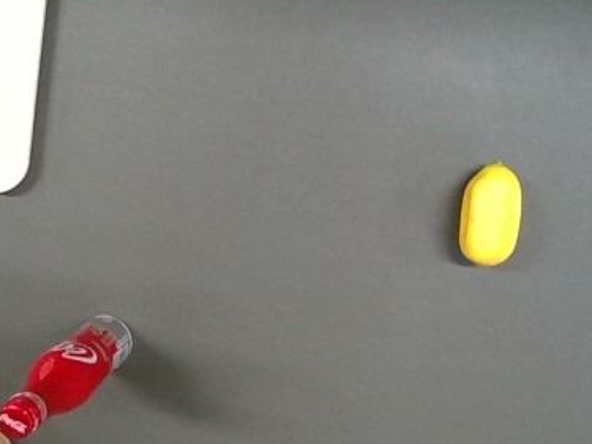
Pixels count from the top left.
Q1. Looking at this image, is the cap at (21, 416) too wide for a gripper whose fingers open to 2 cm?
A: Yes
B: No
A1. A

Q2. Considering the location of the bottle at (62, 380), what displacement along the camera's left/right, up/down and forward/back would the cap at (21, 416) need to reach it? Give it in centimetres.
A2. right 1.3 cm, up 1.7 cm, forward 4.9 cm

